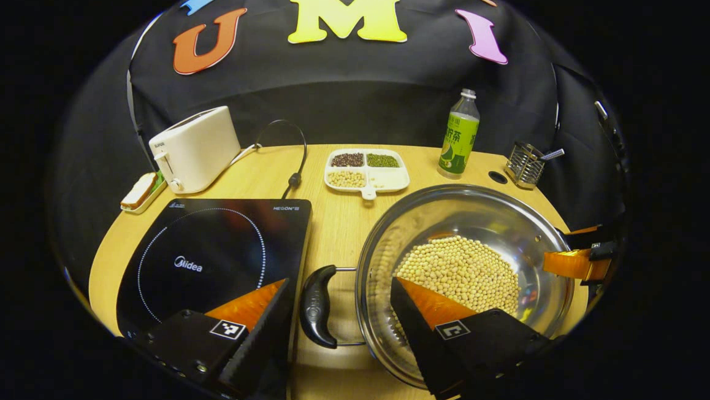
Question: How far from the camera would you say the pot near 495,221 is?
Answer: 212mm

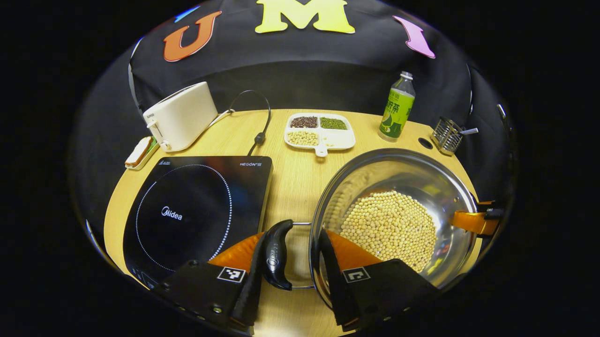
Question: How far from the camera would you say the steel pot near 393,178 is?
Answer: 197mm

